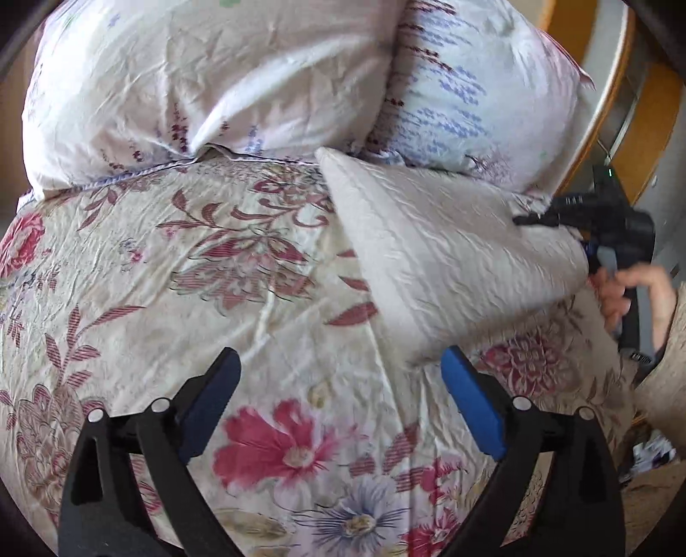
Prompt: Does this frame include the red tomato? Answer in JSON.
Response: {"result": false}

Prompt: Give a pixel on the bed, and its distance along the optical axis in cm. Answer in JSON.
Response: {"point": [266, 300], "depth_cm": 17.2}

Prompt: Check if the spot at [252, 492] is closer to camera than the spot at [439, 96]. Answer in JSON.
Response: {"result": true}

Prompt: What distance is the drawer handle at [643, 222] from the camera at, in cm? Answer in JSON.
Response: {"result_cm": null}

